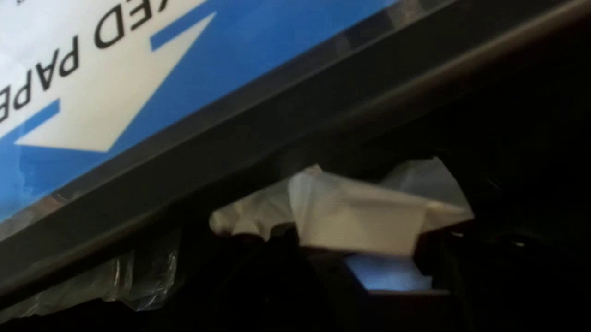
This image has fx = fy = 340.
Input: is the point at <377, 106> nearer to camera compared to the point at <60, 157>
(Y/N)
Output: Y
Input: Work out how far the point at <203, 38> is from the camera's viewpoint. Tell me briefly.
Output: It's 10.7 cm away.
Input: Tell me the distance from the viewpoint to the point at <158, 105>. Tell me briefly.
Output: Somewhere near 10.8 cm.
Input: Is it more than 7 cm from the camera to the point at <33, 240>? (Y/N)
Output: Y
Input: I'd like the distance from the camera to the point at <258, 62>. Tell me briefly.
Output: The point at <258, 62> sits about 9.7 cm away.
Input: What's the distance to the point at <351, 35> from the camera position? Tell me briefly.
Output: Roughly 8.8 cm from the viewpoint.
